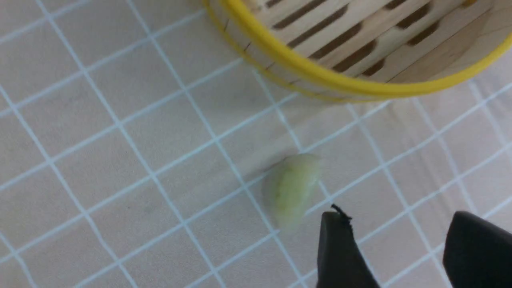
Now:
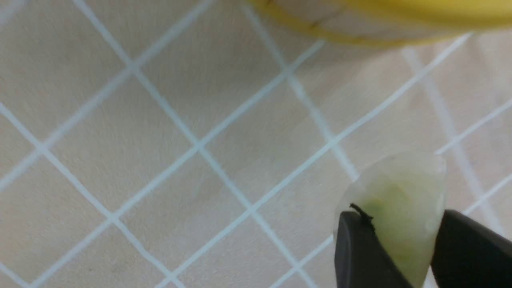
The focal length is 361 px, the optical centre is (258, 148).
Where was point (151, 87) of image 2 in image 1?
[191, 101]
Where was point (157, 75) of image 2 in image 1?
[196, 95]
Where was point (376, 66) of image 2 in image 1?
[330, 111]
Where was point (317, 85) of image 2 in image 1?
[292, 117]
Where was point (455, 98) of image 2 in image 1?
[378, 140]
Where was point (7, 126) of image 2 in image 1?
[101, 110]
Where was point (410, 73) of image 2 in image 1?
[350, 120]
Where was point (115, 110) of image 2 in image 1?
[167, 111]
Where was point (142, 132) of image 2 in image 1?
[180, 127]
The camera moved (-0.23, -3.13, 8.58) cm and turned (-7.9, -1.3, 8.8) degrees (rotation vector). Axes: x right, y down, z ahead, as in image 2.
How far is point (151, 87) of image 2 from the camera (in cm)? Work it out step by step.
Match in image 1: (191, 101)
Lens distortion: small
With the camera's turn undone = (191, 101) rotated by (7.9, 1.3, -8.8) degrees = (187, 60)
Shift in x = 187 − 151 = 36 px
Pixels from centre = 187 − 258 = -71 px
Depth = (focal length × move right − pixels from centre × move ahead) ÷ shift = (361 × (-0.23) − (-71) × 8.58) ÷ 36 = (-83.03 − (-609.18)) ÷ 36 = 526.15 ÷ 36 = 14.6 cm
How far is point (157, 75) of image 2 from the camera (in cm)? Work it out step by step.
Match in image 1: (196, 95)
Lens distortion: small
With the camera's turn undone = (196, 95) rotated by (7.9, 1.3, -8.8) degrees = (191, 53)
Shift in x = 191 − 157 = 34 px
Pixels from centre = 191 − 258 = -67 px
Depth = (focal length × move right − pixels from centre × move ahead) ÷ shift = (361 × (-0.23) − (-67) × 8.58) ÷ 34 = (-83.03 − (-574.86)) ÷ 34 = 491.83 ÷ 34 = 14.5 cm
